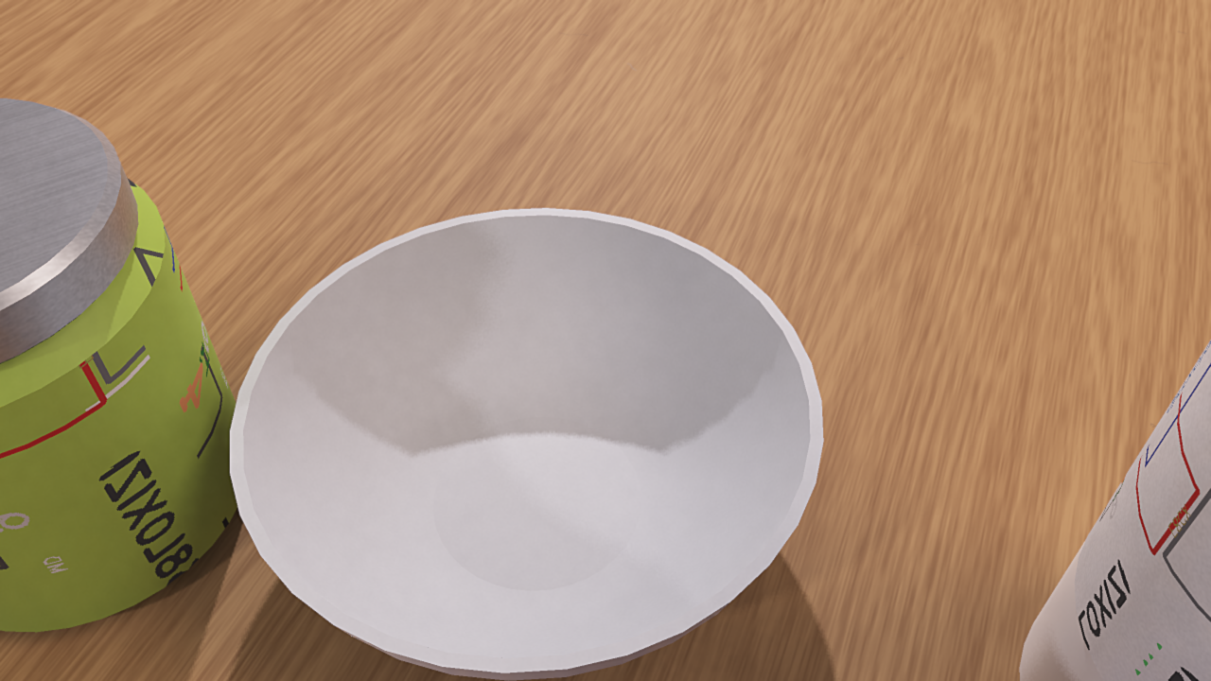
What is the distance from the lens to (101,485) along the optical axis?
0.739 feet

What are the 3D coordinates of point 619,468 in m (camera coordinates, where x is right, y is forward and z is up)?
(0.004, 0.284, -0.035)

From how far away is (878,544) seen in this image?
27.3cm

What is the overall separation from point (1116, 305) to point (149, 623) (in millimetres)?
299

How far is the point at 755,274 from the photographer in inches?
13.50

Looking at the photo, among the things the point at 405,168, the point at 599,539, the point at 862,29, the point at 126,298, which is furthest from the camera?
the point at 862,29

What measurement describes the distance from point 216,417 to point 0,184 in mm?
73

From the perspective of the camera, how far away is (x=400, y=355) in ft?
0.954

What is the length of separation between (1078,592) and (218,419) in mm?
202

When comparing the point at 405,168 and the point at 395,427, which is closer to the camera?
the point at 395,427

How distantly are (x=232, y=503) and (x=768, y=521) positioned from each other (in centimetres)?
13.8

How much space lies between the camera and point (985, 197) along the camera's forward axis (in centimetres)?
37.1

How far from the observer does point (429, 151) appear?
388 mm

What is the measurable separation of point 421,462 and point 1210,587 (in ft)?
0.618

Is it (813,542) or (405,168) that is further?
(405,168)

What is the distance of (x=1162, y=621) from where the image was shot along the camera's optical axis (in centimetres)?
18.5

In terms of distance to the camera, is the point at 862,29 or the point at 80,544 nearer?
the point at 80,544

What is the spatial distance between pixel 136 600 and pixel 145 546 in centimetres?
1.8

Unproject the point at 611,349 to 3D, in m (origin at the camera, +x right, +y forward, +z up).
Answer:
(0.002, 0.300, -0.003)

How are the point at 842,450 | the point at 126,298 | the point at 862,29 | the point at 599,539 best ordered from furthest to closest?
1. the point at 862,29
2. the point at 842,450
3. the point at 599,539
4. the point at 126,298

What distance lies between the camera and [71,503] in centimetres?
22.3

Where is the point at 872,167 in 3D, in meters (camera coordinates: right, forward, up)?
(0.098, 0.382, 0.064)

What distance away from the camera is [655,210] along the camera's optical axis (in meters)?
0.365
